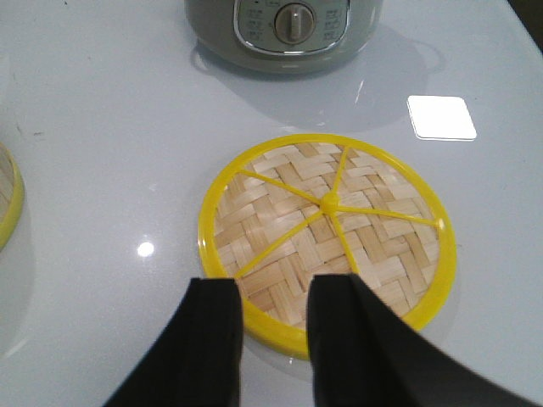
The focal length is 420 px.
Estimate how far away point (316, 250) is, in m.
0.325
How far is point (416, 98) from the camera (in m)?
0.500
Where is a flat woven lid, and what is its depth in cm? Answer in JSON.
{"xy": [327, 238], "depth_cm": 33.1}
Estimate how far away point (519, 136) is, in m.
0.467
